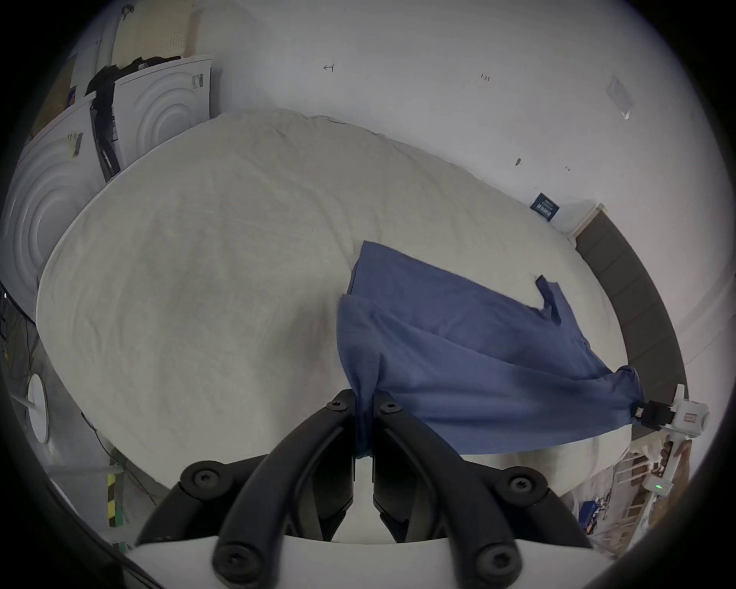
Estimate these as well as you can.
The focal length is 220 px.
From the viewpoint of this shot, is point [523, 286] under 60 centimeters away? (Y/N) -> Y
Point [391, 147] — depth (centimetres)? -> 68.1 centimeters
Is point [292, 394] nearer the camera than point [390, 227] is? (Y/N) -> Y
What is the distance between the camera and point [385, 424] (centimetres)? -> 7.6 centimeters
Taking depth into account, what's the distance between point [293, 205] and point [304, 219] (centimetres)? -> 4.3 centimeters
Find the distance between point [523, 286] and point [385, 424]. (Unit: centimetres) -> 50.7 centimeters
